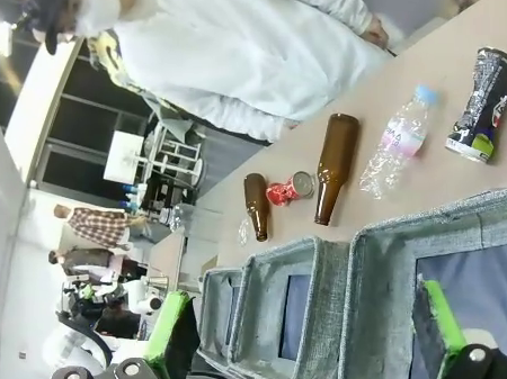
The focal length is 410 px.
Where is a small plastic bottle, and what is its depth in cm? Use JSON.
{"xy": [406, 133], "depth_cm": 52.5}
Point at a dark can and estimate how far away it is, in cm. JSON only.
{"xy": [498, 71], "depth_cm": 39.9}
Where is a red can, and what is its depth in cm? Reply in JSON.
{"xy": [300, 185], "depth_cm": 79.4}
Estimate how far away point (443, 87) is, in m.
0.541
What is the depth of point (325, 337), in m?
0.511
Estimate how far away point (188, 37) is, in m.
0.945
